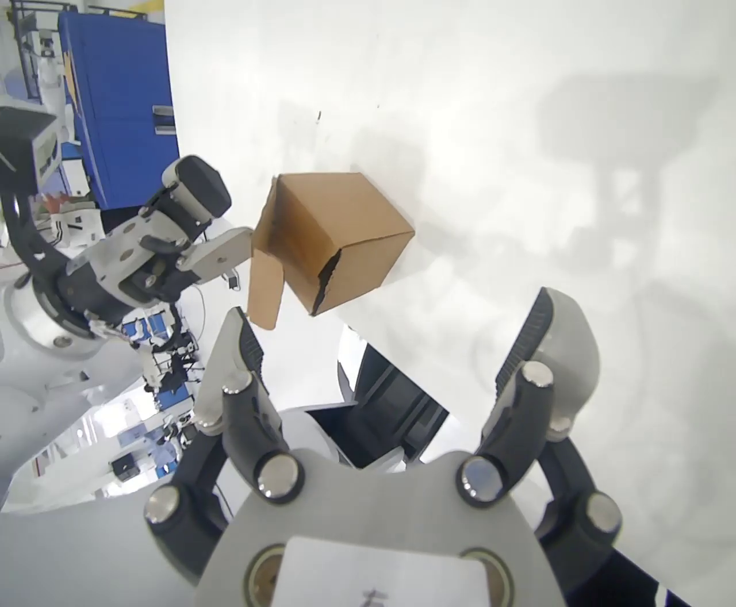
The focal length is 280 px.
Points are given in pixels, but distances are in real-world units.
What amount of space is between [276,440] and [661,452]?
0.227 meters

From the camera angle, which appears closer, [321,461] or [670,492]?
[321,461]

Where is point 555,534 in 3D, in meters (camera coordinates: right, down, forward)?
(0.041, 0.058, 0.060)

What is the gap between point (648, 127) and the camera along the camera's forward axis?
124mm

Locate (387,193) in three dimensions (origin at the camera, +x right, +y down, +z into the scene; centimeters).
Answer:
(0.8, -8.0, 23.6)

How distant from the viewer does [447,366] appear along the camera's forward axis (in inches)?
9.82

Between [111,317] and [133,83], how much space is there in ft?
3.794

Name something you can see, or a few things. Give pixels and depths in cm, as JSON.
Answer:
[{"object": "carton", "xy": [338, 235], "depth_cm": 18.3}, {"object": "white label", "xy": [378, 575], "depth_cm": 4.3}]

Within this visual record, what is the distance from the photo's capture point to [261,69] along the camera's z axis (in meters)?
0.300

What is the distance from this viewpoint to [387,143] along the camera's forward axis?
0.221 m

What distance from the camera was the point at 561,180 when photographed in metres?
0.154

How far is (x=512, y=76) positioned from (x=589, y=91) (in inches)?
1.66

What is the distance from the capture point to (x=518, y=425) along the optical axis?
65mm

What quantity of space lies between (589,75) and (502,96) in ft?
0.141

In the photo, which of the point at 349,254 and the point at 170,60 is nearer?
the point at 349,254

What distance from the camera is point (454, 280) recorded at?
0.218 meters

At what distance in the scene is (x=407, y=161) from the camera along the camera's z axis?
0.702 ft
